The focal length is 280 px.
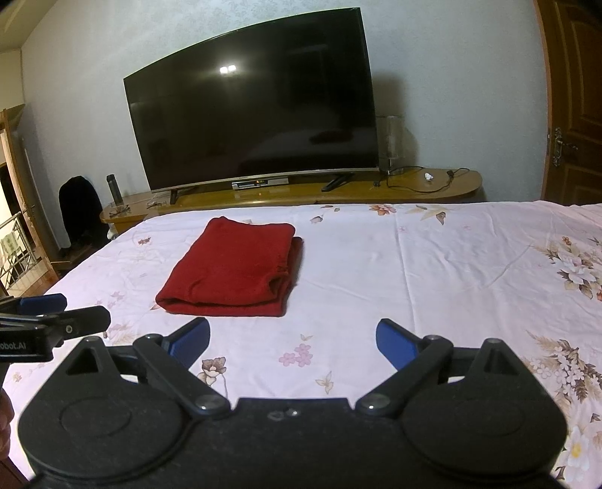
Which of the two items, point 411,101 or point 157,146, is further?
point 157,146

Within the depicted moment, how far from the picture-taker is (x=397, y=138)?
1085 mm

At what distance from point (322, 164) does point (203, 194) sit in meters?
0.619

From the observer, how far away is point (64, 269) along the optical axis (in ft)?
5.903

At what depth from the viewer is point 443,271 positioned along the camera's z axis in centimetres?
42.8

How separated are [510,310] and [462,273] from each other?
0.114 metres

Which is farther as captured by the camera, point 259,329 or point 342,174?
point 342,174

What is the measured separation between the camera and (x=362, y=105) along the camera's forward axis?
3.105 ft

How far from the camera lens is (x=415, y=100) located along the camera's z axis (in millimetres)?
1085

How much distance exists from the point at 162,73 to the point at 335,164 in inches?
36.21

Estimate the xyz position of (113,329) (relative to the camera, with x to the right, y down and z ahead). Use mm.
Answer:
(-306, 126, 398)

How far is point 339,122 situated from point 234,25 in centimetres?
82.3

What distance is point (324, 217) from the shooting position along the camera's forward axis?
0.675 m

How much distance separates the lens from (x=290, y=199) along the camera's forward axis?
1.089 meters

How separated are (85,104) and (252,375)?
2.267 m

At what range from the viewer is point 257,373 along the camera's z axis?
1.072 ft

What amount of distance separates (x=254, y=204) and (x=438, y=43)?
1.170 metres

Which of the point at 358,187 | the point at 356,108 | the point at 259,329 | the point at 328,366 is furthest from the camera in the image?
the point at 358,187

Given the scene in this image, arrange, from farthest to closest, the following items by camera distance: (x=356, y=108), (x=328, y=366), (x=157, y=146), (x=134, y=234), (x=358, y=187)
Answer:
(x=157, y=146) → (x=358, y=187) → (x=356, y=108) → (x=134, y=234) → (x=328, y=366)

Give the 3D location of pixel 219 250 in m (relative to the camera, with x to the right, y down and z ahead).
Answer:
(-0.143, -0.010, 0.539)

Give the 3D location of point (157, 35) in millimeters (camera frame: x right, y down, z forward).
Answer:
(-799, -1303, 1131)

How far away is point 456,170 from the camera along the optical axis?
3.784 ft

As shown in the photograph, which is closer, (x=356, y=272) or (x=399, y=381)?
(x=399, y=381)
